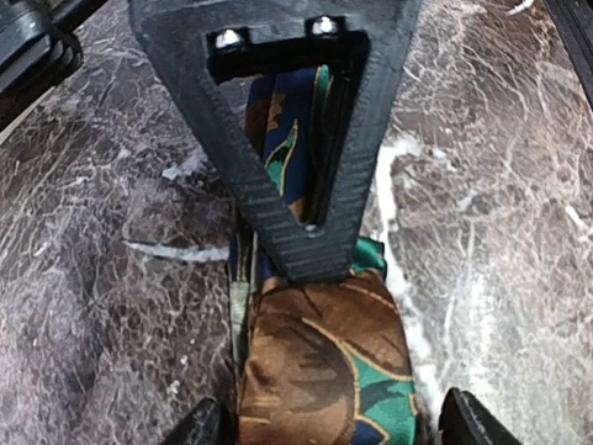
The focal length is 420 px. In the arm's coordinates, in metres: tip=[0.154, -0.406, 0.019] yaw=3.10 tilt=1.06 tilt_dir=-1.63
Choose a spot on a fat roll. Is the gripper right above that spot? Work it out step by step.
Fat roll: pixel (326, 382)
Spot straight below the gripper: (337, 416)
Offset right in the image ≈ -0.002 m
Offset up in the image ≈ 0.006 m
Image right, in the arm's axes = (cos(yaw), sin(yaw)) = (cos(3.10), sin(3.10)) = (-0.999, 0.042)
Image up, in the arm's axes = (-sin(yaw), cos(yaw)) = (-0.042, -0.999)
Move = offset right · image right + offset up · image up = -0.002 · (-0.999, 0.042) + 0.006 · (-0.042, -0.999) = (0.002, -0.006) m
Goal = tip + move = (0.154, -0.406) + (0.002, -0.006) = (0.156, -0.412) m
Distance to move = √(0.002² + (-0.006)²) = 0.006 m
Lined up (within 0.02 m)? 0.006 < 0.02, so yes
